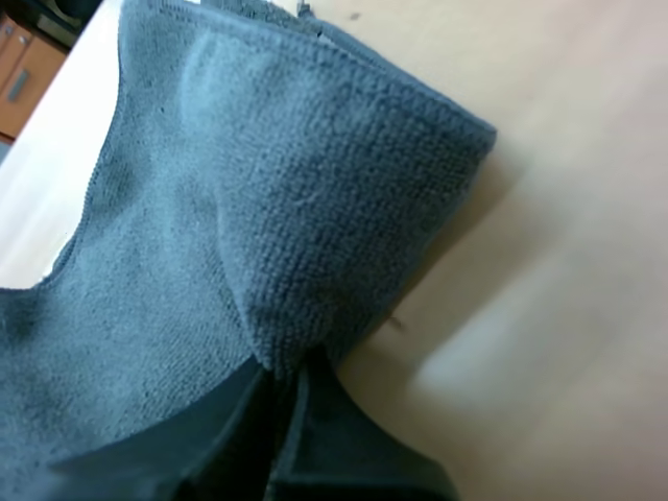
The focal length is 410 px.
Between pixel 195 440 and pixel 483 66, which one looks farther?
pixel 483 66

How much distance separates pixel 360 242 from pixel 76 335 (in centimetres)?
15.2

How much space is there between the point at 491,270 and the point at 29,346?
0.678ft

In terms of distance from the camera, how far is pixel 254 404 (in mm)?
84

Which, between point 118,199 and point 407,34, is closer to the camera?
point 407,34

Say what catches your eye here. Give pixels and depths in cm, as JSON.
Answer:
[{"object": "towel", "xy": [304, 209], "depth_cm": 10.1}]

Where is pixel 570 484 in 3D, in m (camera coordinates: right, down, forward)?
(0.052, 0.051, 0.089)

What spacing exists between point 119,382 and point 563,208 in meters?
0.17

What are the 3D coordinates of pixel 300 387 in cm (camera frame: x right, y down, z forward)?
(-0.9, 3.0, 9.0)

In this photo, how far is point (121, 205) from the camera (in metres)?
0.19

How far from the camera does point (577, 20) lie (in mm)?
119

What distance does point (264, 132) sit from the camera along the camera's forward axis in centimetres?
10.8

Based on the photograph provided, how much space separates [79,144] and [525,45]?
1.022 ft

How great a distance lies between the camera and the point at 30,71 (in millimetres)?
1740

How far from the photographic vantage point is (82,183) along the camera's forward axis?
279 mm

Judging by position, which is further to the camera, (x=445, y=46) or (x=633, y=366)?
(x=445, y=46)

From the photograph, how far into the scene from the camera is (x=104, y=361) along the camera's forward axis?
6.58 inches

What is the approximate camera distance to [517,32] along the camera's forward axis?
12.9cm
